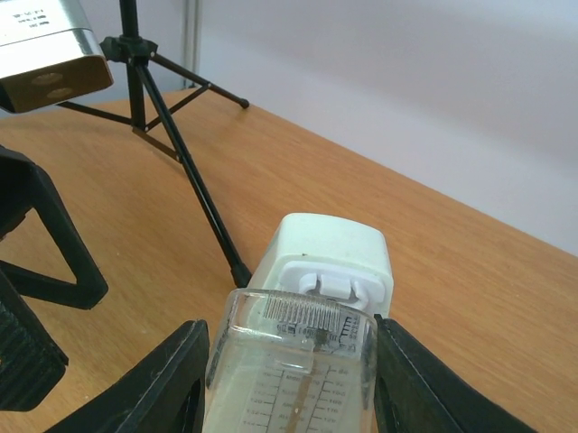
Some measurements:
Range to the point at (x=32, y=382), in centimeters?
Looks like 10.0cm.
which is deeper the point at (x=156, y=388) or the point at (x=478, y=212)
The point at (x=478, y=212) sits farther back.
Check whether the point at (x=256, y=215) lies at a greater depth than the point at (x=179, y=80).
no
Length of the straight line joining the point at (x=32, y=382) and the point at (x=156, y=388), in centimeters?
Best guess: 6.6cm.
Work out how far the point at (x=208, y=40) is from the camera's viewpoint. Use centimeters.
78.2cm or so.
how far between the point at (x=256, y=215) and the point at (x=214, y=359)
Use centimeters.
Estimated: 36.3cm.
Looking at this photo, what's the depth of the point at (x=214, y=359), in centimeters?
Maybe 9.3cm.
